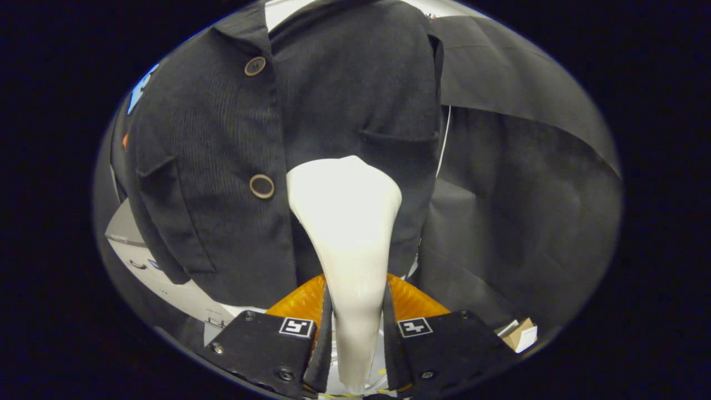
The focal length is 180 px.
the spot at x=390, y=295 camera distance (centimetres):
10
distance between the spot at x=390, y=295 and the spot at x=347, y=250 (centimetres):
4
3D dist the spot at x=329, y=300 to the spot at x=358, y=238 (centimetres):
5
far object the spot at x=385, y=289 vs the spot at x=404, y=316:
spot at x=385, y=289
